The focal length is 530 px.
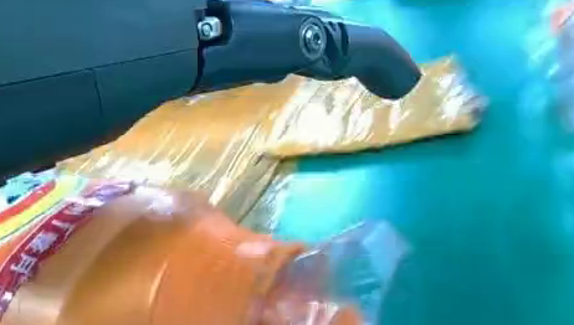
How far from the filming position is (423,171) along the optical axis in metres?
0.232

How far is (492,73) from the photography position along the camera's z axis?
30.7 cm

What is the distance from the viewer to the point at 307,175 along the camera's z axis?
0.837 ft

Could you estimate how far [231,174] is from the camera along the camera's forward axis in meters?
0.271

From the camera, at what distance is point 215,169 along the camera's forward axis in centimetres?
27.7

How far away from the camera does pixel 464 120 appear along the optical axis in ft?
0.840

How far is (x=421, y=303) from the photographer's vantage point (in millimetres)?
163

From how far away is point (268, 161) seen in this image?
0.275 m

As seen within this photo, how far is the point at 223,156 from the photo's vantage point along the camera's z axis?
11.37 inches
